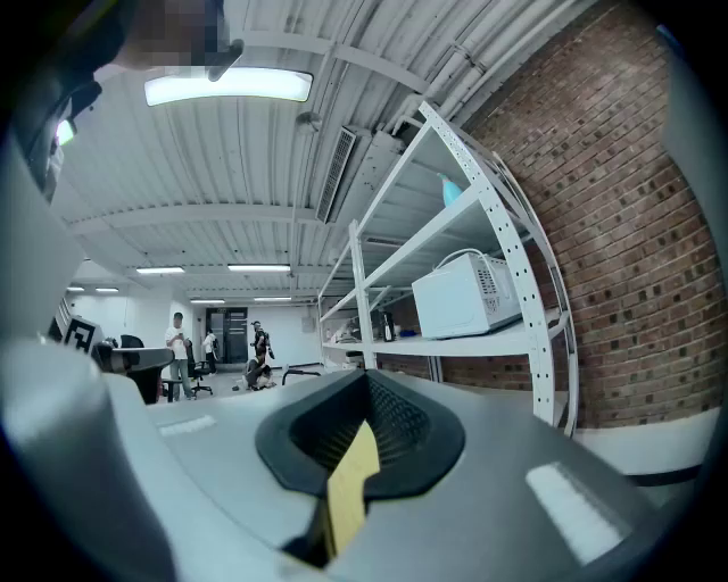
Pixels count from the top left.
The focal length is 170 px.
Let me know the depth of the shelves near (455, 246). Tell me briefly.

I'd estimate 0.7 m.

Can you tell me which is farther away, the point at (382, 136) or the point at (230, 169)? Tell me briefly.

The point at (230, 169) lies farther out.

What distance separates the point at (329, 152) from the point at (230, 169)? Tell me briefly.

My estimate is 1.1 m.

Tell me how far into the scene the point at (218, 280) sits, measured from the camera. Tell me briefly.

Maybe 4.0 m.

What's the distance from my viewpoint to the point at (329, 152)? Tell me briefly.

1.5 m.

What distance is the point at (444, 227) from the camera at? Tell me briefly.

It's about 0.6 m away.

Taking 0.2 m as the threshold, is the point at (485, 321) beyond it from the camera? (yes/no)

Yes

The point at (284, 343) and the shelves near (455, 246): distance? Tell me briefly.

6.6 m or so.

